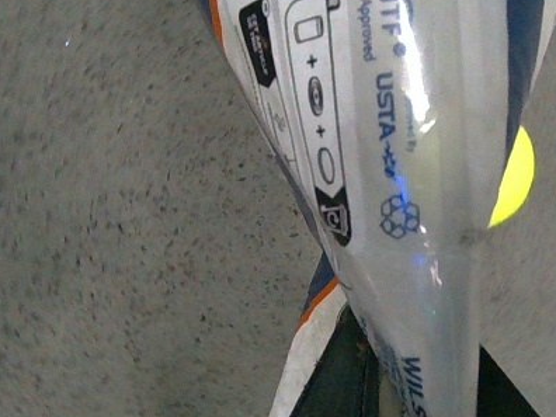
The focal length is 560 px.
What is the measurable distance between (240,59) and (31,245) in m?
0.14

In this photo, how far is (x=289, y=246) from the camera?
247mm

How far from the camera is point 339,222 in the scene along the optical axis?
6.9 centimetres

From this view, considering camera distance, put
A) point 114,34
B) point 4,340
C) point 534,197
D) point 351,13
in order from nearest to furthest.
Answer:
point 351,13 < point 4,340 < point 114,34 < point 534,197

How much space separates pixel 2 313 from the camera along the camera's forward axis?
18.7 cm

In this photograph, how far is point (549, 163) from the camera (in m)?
0.38

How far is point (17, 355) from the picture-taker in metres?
0.19

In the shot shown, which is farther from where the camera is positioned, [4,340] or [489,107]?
[4,340]

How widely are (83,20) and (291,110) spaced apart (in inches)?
6.31

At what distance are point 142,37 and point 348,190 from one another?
170 mm

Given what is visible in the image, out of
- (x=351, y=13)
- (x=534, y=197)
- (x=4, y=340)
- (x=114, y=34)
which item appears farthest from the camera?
(x=534, y=197)

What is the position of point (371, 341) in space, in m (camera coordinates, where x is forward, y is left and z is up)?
(0.073, -0.012, -0.017)

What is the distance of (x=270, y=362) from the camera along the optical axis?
240mm

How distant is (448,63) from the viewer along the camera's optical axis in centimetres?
6.2

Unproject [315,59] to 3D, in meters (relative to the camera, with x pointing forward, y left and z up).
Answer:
(0.066, -0.005, 0.018)

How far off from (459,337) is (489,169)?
0.068 ft

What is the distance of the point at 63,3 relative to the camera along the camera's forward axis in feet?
0.66

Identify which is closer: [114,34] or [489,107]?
[489,107]

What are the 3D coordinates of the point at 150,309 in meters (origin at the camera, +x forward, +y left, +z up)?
(0.213, 0.046, -0.037)

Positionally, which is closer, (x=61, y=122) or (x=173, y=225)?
(x=61, y=122)

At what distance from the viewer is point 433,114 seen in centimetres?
6.3

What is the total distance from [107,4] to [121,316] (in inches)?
4.45

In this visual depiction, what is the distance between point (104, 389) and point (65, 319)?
0.094 ft
